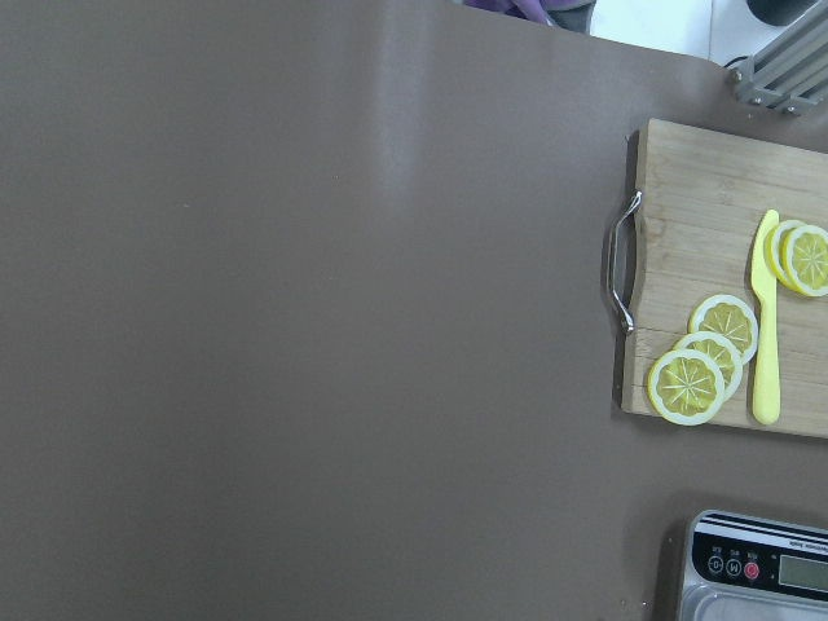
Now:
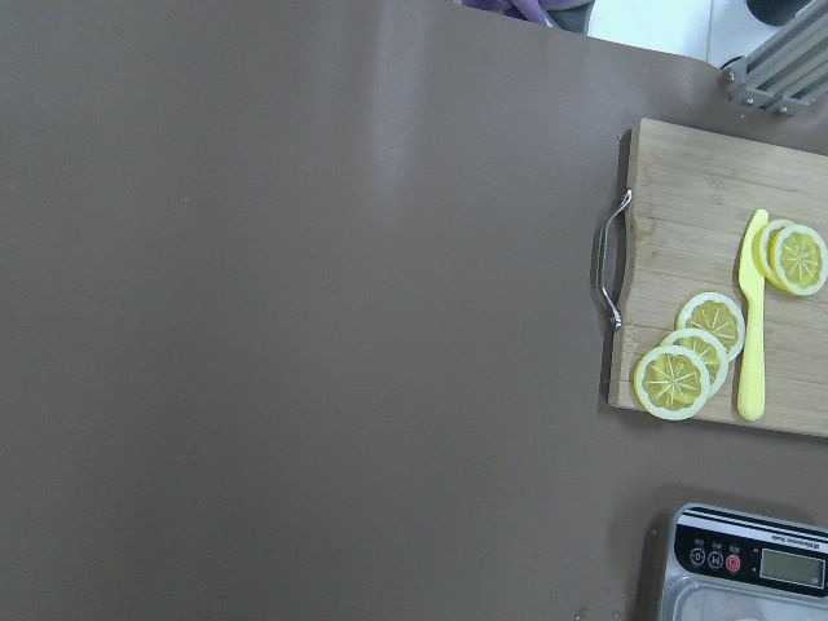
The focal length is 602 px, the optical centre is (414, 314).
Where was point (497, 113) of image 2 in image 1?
[503, 114]
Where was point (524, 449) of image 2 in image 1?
[537, 457]
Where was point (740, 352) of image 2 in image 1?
[754, 355]
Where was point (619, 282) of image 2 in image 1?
[630, 285]
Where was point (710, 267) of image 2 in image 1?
[722, 268]
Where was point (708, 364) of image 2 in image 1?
[722, 367]
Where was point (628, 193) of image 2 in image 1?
[637, 194]
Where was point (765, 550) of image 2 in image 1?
[783, 556]
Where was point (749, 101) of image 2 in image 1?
[757, 101]
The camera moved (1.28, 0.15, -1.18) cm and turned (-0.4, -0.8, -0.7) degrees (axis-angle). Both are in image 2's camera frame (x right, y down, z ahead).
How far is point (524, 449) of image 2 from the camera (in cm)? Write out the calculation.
Match in image 1: (537, 457)
Lens distortion: small
Corrected for the turn = (537, 457) rotated by (0.4, 0.8, 0.7) degrees = (544, 455)
Parallax in x = 544 - 524 = 20 px
Pixels from centre = 544 - 414 = 130 px
Depth = (focal length * move right - pixels from centre * move ahead) / parallax = (602 * 1.28 - 130 * (-1.18)) / 20 = (770.56 - (-153.4)) / 20 = 923.96 / 20 = 46.2 cm
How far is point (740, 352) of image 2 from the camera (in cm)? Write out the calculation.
Match in image 1: (754, 355)
Lens distortion: small
Corrected for the turn = (754, 355) rotated by (0.4, 0.8, 0.7) degrees = (765, 355)
Parallax in x = 765 - 740 = 25 px
Pixels from centre = 765 - 414 = 351 px
Depth = (focal length * move right - pixels from centre * move ahead) / parallax = (602 * 1.28 - 351 * (-1.18)) / 25 = (770.56 - (-414.18)) / 25 = 1184.74 / 25 = 47.4 cm
